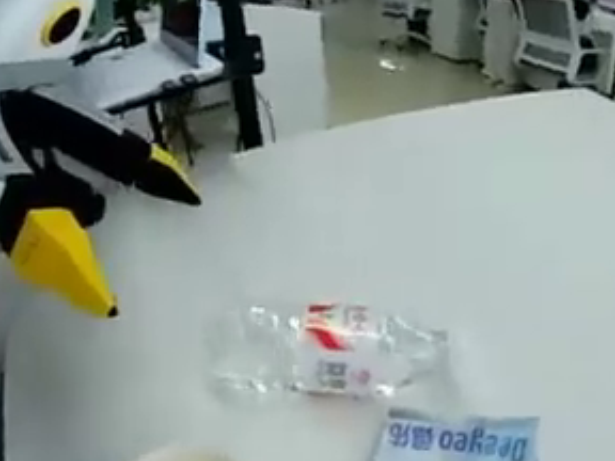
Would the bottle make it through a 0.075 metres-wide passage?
Yes.

